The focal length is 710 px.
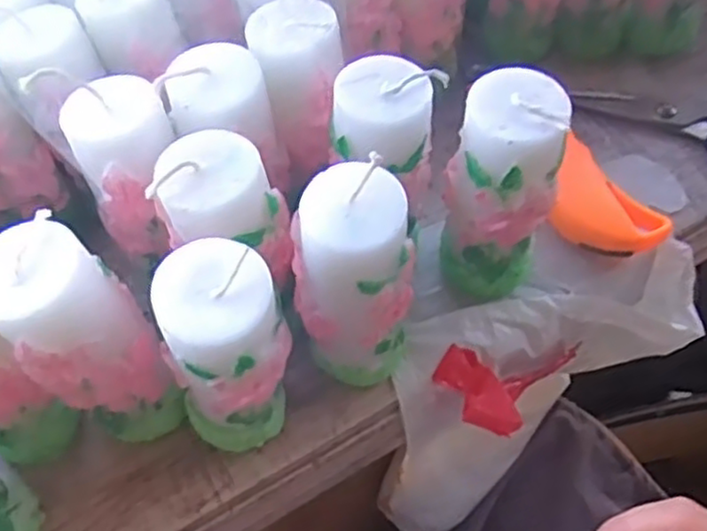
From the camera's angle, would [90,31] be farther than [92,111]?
Yes

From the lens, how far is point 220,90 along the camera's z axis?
26.9 cm

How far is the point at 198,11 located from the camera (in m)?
0.342

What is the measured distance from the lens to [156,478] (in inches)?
11.62

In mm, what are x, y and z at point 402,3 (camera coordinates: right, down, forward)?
(24, -128, 347)

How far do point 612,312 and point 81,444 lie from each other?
0.245 m

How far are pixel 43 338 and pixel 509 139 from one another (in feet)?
0.552

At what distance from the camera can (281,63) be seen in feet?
0.924

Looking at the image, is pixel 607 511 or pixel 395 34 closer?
pixel 395 34

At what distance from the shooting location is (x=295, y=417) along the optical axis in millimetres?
305

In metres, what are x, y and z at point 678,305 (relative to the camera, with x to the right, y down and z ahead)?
(0.157, 0.020, 0.345)

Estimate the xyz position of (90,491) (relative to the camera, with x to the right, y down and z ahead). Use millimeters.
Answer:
(-109, 93, 294)

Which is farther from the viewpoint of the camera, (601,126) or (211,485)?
(601,126)

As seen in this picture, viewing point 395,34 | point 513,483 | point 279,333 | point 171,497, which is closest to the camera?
point 279,333

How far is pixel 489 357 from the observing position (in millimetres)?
319

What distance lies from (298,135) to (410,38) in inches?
3.78

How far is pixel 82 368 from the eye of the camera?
243 millimetres

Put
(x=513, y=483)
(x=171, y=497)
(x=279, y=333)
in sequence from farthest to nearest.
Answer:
(x=513, y=483), (x=171, y=497), (x=279, y=333)

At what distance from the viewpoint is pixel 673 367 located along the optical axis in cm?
70.9

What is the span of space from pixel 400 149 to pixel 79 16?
15.1cm

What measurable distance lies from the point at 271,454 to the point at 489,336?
10.9 cm

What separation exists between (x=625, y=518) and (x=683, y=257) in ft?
0.524

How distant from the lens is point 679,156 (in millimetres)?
373
